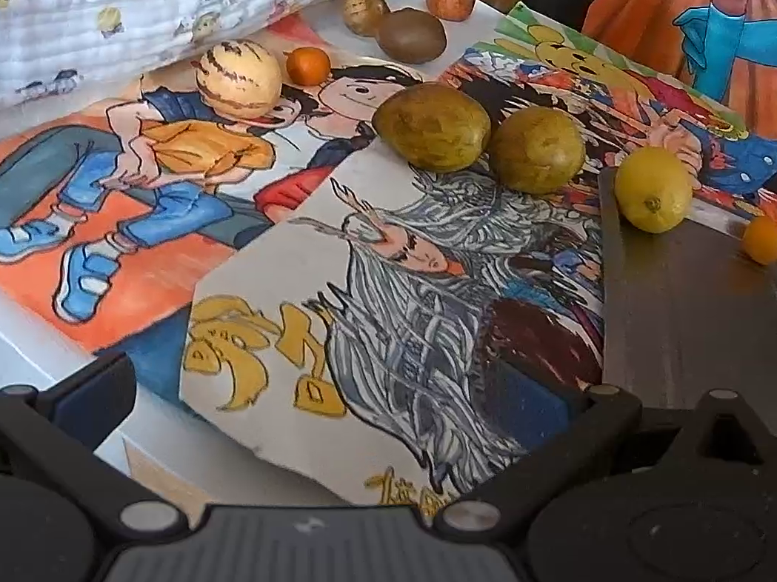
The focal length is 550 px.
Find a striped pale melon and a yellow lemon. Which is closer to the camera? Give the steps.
Striped pale melon: pixel (237, 78), depth ≈ 31.6 cm
Yellow lemon: pixel (652, 189), depth ≈ 28.7 cm
Comparison: 28.7 < 31.6
Answer: yellow lemon
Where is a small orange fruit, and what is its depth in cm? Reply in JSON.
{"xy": [764, 240], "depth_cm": 28.6}
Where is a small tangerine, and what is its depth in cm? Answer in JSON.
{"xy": [308, 66], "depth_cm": 39.2}
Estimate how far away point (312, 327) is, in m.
0.197
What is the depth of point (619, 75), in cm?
60.6
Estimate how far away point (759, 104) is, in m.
0.732
